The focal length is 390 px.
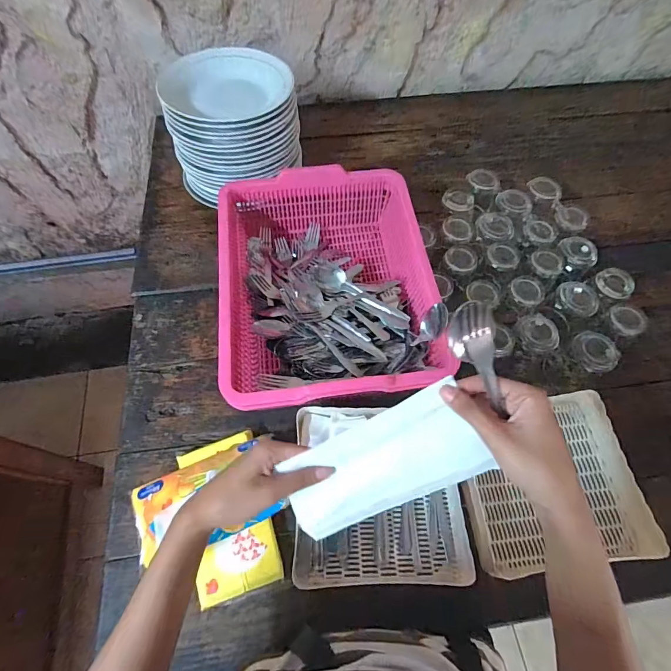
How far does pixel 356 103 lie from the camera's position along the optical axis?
1.015 metres

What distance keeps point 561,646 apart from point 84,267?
5.130ft

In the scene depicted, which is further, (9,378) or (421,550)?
(9,378)

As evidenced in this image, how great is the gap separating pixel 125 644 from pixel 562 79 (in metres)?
1.374

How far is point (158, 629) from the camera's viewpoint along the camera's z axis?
29.0 cm

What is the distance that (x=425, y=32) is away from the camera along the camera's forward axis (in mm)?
877

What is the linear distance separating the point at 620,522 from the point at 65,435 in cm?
145.5

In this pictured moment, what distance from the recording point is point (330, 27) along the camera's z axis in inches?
33.34

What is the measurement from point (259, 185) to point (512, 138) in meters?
0.617

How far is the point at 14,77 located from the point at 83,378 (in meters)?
0.888

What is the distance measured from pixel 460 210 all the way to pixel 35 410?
4.754ft

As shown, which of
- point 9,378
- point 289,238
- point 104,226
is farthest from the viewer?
point 9,378

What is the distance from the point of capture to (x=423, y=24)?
85.9cm

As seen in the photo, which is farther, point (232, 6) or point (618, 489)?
point (232, 6)

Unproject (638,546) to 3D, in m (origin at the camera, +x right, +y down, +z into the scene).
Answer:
(0.385, 0.267, 0.493)

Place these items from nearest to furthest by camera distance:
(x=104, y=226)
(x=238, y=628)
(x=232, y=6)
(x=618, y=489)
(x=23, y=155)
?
(x=238, y=628), (x=618, y=489), (x=232, y=6), (x=23, y=155), (x=104, y=226)

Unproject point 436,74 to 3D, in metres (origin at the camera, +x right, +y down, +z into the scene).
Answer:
(0.254, -0.654, 0.972)

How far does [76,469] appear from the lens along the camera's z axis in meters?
1.115

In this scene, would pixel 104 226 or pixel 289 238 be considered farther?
pixel 104 226

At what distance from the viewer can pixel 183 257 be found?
0.722 metres

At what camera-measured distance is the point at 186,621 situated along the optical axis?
1.504ft

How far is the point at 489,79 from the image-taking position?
3.270ft

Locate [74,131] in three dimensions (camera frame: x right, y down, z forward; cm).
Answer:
(-65.8, -51.4, 97.9)
